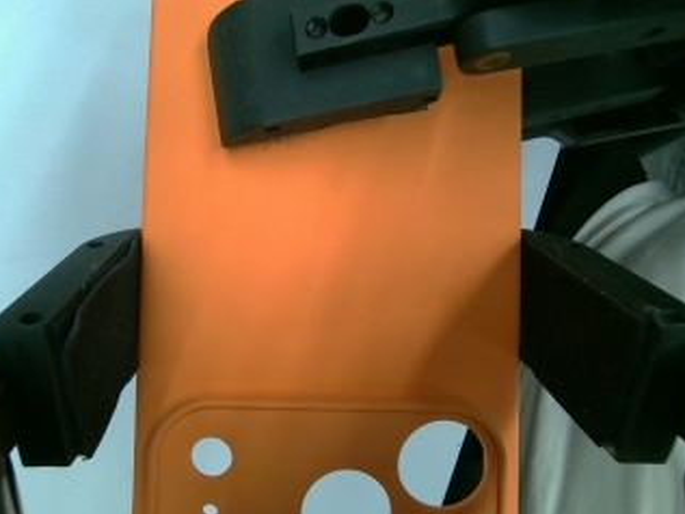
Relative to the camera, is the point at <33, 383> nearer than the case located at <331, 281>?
Yes.
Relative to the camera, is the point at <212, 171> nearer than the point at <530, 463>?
Yes.
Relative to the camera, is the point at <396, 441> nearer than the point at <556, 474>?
Yes.
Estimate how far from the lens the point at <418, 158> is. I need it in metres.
0.091
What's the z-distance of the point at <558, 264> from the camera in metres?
0.086
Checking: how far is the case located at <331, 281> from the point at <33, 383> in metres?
0.053
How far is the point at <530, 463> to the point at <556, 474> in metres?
0.012
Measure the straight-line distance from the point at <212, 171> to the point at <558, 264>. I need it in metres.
0.066
